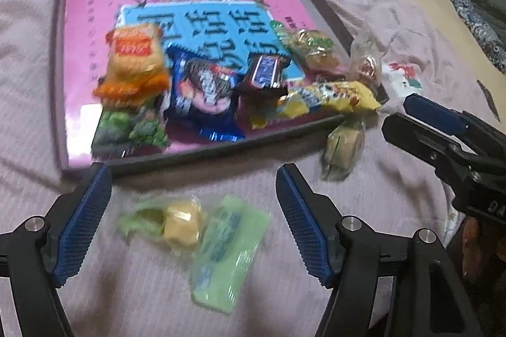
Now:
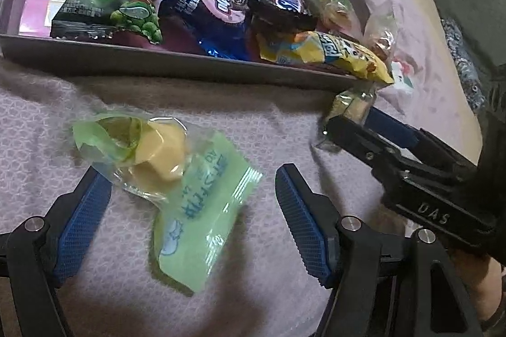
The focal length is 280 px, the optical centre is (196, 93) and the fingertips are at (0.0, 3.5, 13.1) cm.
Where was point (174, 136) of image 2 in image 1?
[190, 213]
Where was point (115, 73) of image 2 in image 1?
[144, 170]
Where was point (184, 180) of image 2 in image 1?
[205, 239]
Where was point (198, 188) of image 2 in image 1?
[218, 241]
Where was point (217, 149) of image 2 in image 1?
[229, 209]
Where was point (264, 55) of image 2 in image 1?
[255, 124]
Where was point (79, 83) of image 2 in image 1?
[121, 183]
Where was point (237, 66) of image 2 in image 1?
[231, 147]
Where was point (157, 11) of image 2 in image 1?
[162, 119]
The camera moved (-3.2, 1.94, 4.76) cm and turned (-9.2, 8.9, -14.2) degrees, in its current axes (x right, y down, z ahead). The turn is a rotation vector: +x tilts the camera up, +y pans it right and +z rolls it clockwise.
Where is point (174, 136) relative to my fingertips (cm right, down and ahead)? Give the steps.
In image 1: (190, 213)
Lens distortion: small
Without the rotation = (190, 213) rotated by (9.2, -8.9, 14.2) degrees = (125, 155)
Parallax in x = 125 - 174 = -49 px
Pixels from centre = 125 - 196 = -71 px
Depth = (focal length × move right - pixels from centre × move ahead) / parallax = (280 × (-3.2) - (-71) × 4.76) / (-49) = (-896 - (-337.96)) / (-49) = -558.04 / (-49) = 11.4 cm
Right of the camera = (x - centre x) × depth / focal length = (174 - 196) × 11.4 / 280 = -0.9 cm
Down from the camera = (y - centre y) × depth / focal length = (136 - 93) × 11.4 / 280 = 1.8 cm
From the fingertips = (right, down, depth) - fingertips = (-0.9, 1.8, 11.4) - (0.0, 3.5, 13.1) = (-0.9, -1.7, -1.7) cm
Between the fingers? no
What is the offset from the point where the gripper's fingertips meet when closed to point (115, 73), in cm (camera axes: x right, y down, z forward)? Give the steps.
In image 1: (144, 170)
Lens distortion: too large to triangulate
Depth ≈ 12.7 cm
Right of the camera = (x - centre x) × depth / focal length = (115 - 196) × 12.7 / 280 = -3.7 cm
Down from the camera = (y - centre y) × depth / focal length = (73 - 93) × 12.7 / 280 = -0.9 cm
From the fingertips = (right, down, depth) - fingertips = (-3.7, -0.9, 12.7) - (0.0, 3.5, 13.1) = (-3.7, -4.4, -0.4) cm
Between the fingers? no
